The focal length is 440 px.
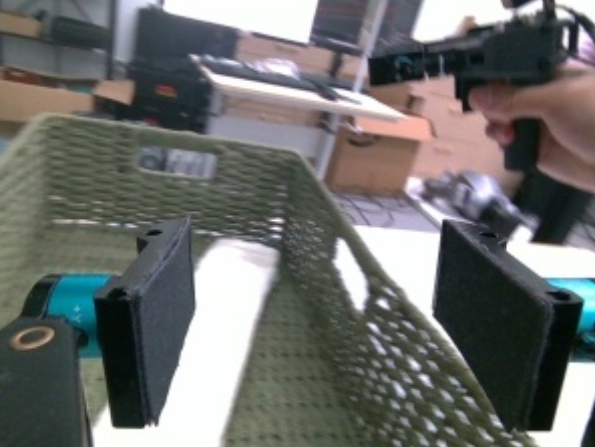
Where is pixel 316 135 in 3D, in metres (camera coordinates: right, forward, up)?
(0.092, 2.194, 0.436)

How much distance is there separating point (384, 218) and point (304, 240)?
220.5 cm

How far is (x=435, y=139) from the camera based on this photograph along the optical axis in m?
3.180

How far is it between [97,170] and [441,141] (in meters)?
3.075

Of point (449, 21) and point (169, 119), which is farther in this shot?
point (449, 21)

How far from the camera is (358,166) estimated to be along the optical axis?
270.7 cm

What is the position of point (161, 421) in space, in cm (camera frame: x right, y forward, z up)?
(-8.7, 27.1, -12.6)

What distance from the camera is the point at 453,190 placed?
2809 millimetres

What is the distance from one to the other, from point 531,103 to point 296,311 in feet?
0.827

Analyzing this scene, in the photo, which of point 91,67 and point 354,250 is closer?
point 354,250

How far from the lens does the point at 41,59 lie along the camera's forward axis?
2847 mm

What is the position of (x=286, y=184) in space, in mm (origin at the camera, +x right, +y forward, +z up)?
(-13, 484, 43)

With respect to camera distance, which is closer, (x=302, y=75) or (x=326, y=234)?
(x=326, y=234)

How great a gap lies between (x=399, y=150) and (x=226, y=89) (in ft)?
4.994

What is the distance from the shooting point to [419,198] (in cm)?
294.9

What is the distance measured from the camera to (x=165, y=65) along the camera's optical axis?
2.729 m

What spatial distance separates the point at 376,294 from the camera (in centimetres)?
29.3

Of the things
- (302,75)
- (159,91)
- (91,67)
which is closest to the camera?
(302,75)

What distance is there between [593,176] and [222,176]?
327 mm

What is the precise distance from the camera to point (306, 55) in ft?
8.479

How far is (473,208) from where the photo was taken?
2.709 m

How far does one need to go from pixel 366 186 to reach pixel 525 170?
2461mm

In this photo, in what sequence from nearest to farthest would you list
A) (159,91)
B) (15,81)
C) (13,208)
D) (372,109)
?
1. (13,208)
2. (372,109)
3. (15,81)
4. (159,91)
